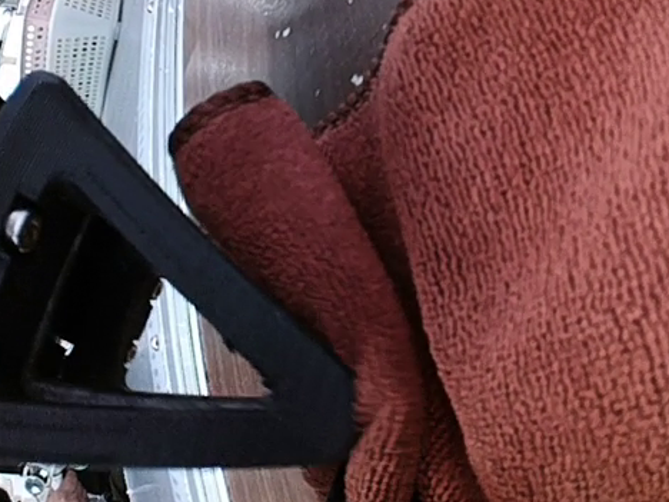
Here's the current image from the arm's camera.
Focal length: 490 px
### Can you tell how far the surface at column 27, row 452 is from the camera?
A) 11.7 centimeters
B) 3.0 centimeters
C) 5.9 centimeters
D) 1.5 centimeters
C)

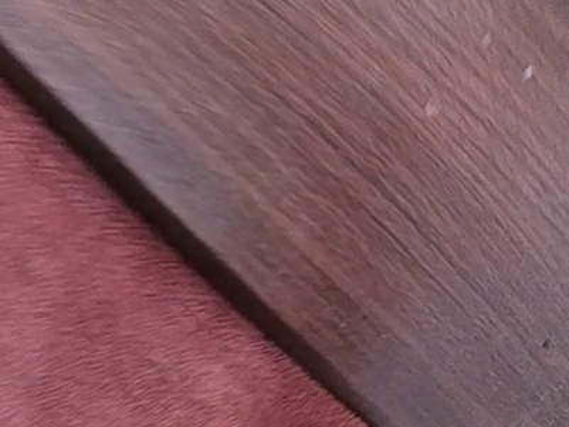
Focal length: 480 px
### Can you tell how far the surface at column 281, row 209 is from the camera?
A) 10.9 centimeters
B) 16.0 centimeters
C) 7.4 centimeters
A)

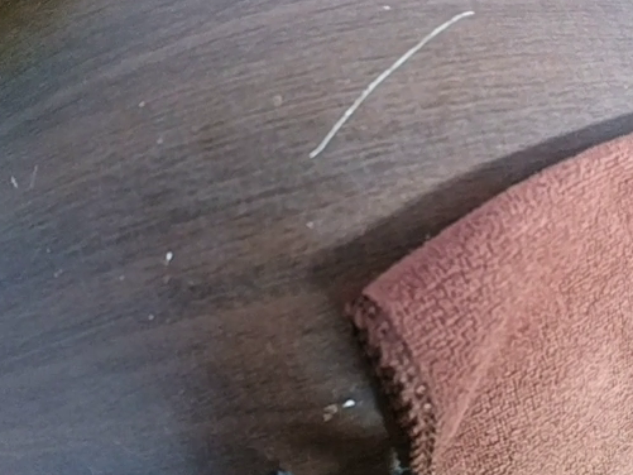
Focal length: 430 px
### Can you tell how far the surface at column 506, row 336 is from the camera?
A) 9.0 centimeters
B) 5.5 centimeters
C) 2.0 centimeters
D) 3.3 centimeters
A)

